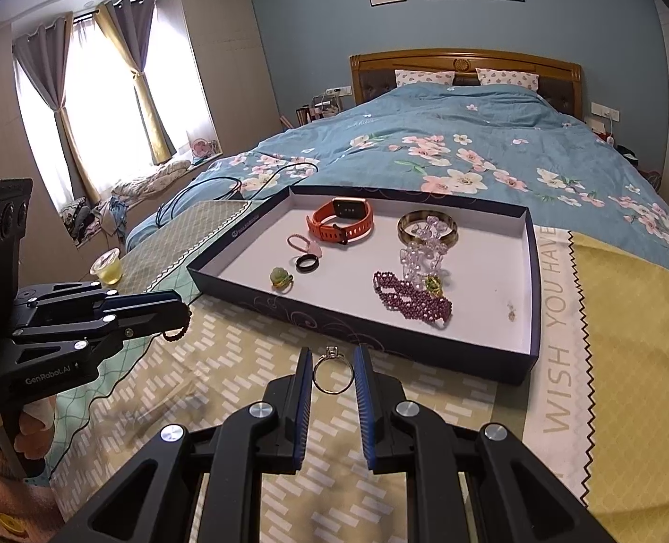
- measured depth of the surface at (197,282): 0.266 m.
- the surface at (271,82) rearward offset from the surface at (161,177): 0.610 m.
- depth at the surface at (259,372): 0.191 m.
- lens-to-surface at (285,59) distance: 2.247 m.
